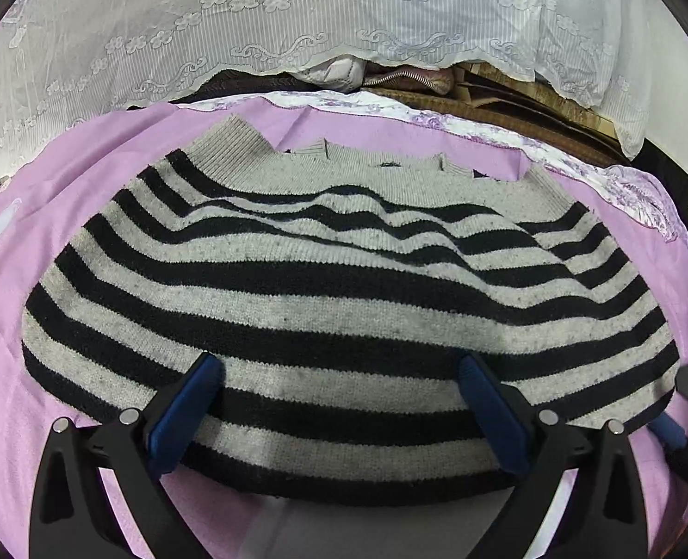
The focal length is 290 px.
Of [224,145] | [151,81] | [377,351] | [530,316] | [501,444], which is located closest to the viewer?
[501,444]

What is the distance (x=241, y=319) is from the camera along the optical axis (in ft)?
0.37

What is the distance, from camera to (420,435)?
90 millimetres

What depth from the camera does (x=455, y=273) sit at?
0.12 meters

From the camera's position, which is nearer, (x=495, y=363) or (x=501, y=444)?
(x=501, y=444)

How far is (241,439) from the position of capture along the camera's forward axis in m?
0.09

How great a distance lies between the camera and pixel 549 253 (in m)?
0.16

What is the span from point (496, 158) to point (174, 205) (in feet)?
0.98

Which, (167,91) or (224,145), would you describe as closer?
(224,145)

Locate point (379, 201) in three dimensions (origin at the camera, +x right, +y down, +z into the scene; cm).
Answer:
(2.2, -4.9, 17.4)

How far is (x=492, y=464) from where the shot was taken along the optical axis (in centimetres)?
8.4

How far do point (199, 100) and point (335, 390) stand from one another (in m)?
0.58

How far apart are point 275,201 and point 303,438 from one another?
0.15m

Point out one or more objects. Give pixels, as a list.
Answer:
- white lace cloth [296,25]
- pink sheet [28,233]

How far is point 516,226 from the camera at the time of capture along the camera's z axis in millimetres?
166

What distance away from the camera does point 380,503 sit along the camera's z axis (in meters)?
0.08

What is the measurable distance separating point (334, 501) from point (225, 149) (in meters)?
0.24

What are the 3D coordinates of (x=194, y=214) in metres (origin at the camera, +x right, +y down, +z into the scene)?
(-0.096, -0.042, 0.162)
